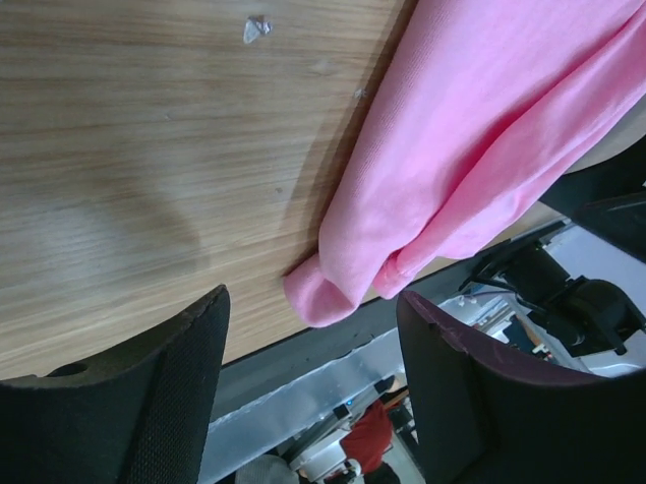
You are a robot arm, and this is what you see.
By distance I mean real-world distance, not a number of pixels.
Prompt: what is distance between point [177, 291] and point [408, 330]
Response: Roughly 91 mm.

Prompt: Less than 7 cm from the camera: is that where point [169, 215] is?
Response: No.

